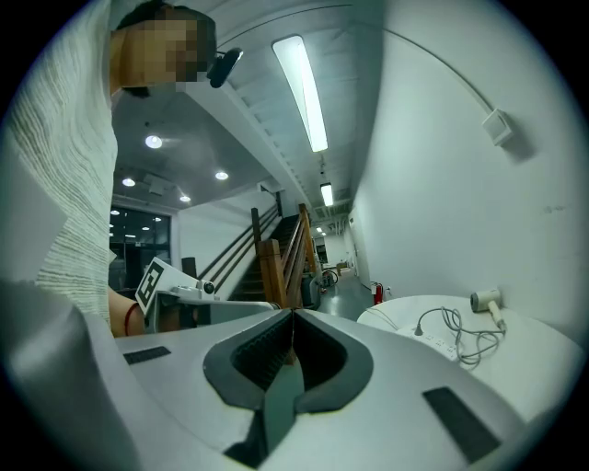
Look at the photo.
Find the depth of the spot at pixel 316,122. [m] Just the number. 1.03
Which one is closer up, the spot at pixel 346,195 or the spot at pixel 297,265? spot at pixel 297,265
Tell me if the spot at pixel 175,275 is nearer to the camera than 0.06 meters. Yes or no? no
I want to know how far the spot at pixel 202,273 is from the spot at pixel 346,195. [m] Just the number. 3.68
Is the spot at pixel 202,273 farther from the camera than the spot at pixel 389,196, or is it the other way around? spot at pixel 202,273
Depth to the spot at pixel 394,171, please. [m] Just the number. 0.98
